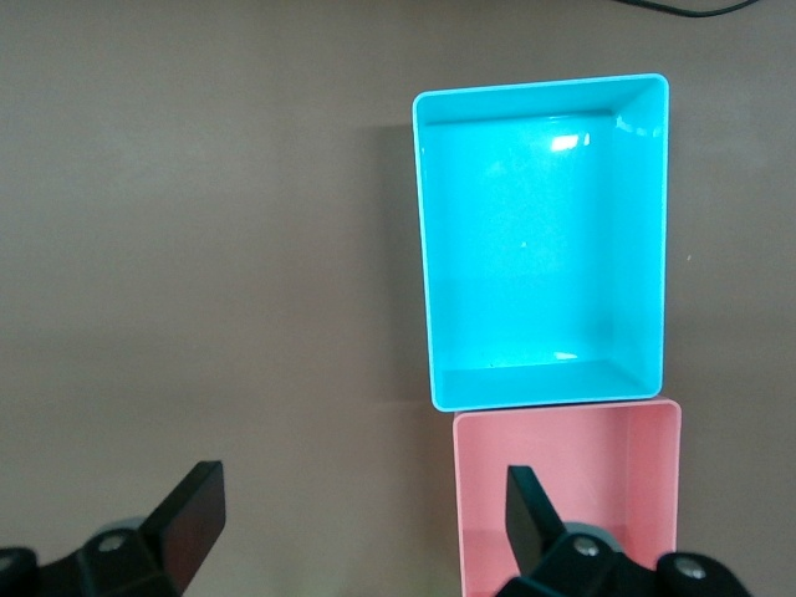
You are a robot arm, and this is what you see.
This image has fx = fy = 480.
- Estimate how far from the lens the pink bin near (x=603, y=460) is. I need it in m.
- Approximately 0.609 m.
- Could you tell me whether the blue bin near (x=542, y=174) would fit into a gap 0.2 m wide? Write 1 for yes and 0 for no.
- 0
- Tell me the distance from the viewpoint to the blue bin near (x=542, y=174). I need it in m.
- 0.563 m, roughly.
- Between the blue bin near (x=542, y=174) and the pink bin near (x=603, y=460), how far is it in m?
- That's roughly 0.366 m.
